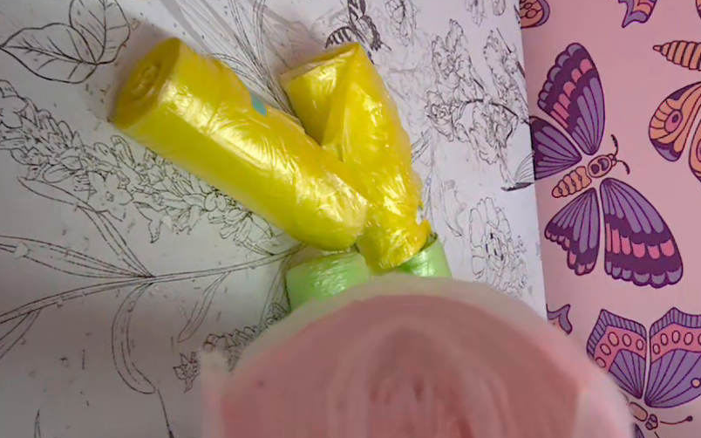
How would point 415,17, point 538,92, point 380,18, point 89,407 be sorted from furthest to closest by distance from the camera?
1. point 538,92
2. point 415,17
3. point 380,18
4. point 89,407

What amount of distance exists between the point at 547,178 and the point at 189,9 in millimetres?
571

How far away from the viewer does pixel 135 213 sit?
0.988 ft

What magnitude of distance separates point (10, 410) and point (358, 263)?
0.183 meters

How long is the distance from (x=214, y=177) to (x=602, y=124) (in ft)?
1.975

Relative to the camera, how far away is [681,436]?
24.91 inches

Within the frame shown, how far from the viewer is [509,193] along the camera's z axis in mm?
665

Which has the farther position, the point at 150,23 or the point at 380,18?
the point at 380,18

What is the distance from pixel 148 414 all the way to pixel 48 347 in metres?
0.054

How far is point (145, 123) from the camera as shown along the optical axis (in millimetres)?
281

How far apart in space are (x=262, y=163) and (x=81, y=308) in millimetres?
103

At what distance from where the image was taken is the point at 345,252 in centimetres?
36.7

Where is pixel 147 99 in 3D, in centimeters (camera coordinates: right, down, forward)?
(-8.8, -4.9, 27.8)

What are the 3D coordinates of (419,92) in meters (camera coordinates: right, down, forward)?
(0.066, -0.108, 0.541)

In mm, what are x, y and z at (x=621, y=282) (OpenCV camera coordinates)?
(343, 75, 702)

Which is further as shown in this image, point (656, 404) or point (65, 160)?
point (656, 404)

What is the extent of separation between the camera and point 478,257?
57.9cm

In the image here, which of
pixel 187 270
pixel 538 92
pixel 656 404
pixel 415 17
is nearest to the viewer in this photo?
pixel 187 270

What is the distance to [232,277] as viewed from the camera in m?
0.339

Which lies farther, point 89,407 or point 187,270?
point 187,270

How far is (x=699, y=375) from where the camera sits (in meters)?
0.628

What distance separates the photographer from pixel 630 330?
0.686 metres

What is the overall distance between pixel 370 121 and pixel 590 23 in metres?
0.547
